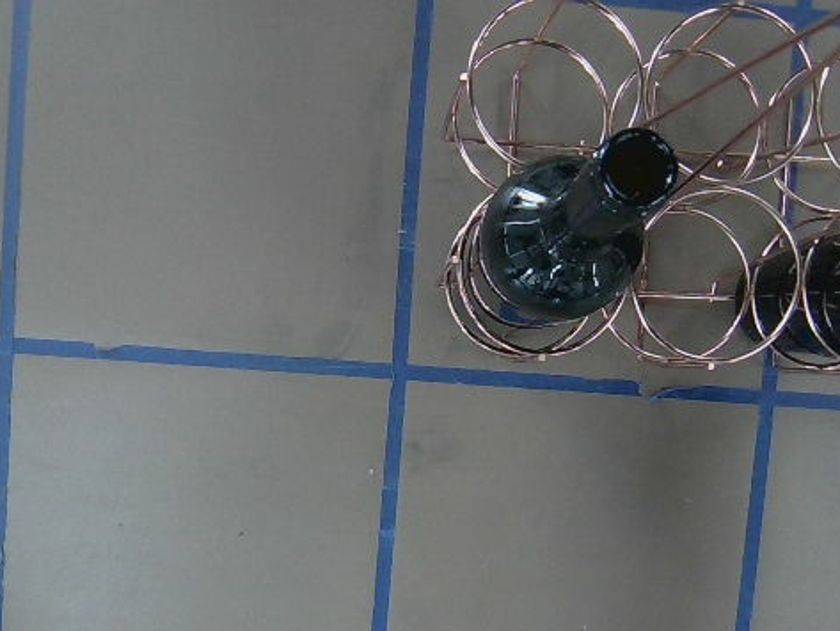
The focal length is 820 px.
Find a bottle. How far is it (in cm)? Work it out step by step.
Pixel: (562, 226)
Edges: (559, 157), (611, 301)
Size in the image = √((611 − 559)² + (301 − 157)²) = 153 px
Actual size ≈ 6.5 cm
Distance from the camera = focal length × actual size / size in the image = 820 × 6.5 / 153 = 34.8 cm
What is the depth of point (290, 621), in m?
0.53
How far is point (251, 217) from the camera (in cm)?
50.8
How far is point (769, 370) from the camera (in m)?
0.53
